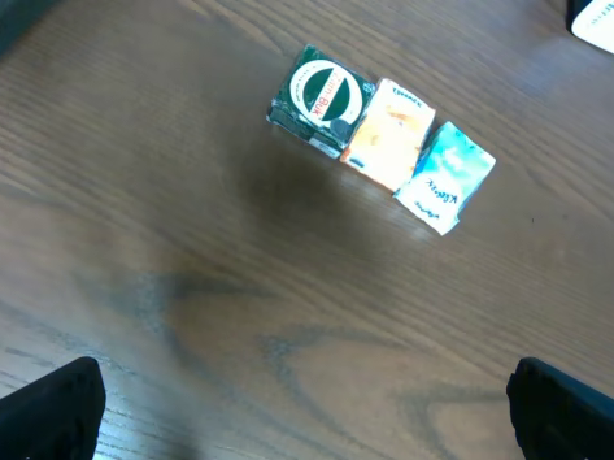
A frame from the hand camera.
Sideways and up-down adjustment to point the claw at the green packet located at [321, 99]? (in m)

0.014 metres right and 0.026 metres up.

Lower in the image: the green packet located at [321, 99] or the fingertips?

The fingertips.

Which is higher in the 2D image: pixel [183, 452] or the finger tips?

The finger tips.

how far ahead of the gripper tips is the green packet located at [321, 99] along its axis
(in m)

0.248 metres.

